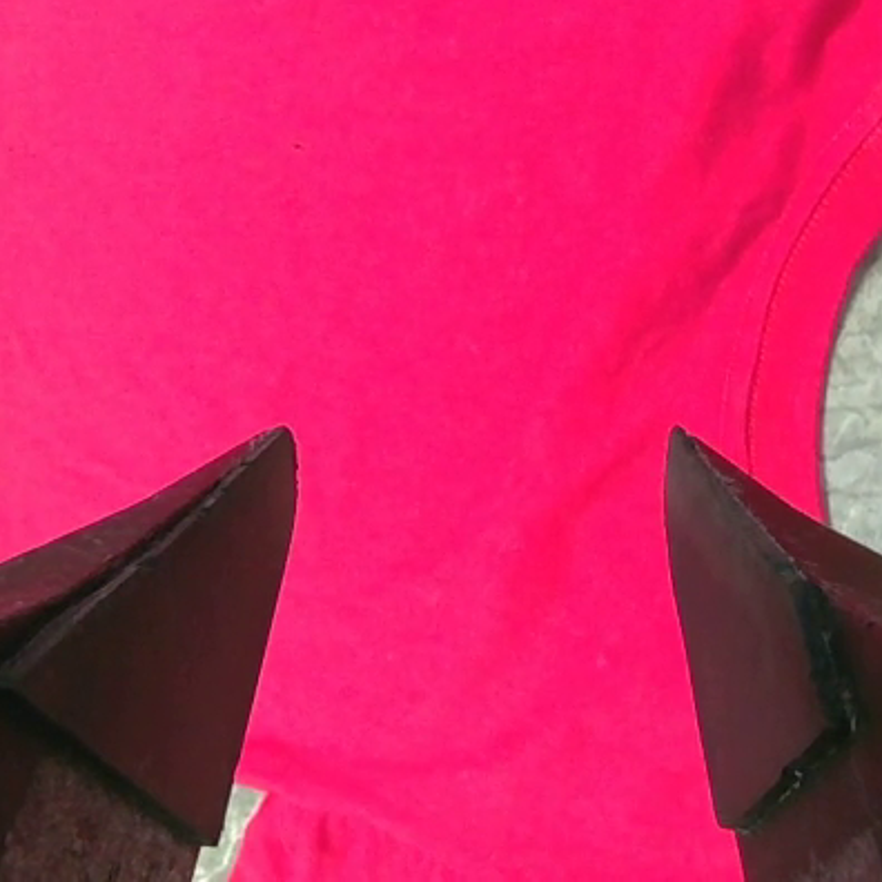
Prompt: How far must you still advance to be level with the cloth at pixel 473,152? No need to be exact. Reply in plain English.
Response: Along where the gripper points, the separation between its tips and the cloth at pixel 473,152 is 164 millimeters.

Prompt: Please report the left/right offset of the cloth at pixel 473,152 from the gripper. No need to be exact. Reply in plain English.
Response: The lateral move that lines the hand up with the cloth at pixel 473,152 is 8 millimeters to the left.

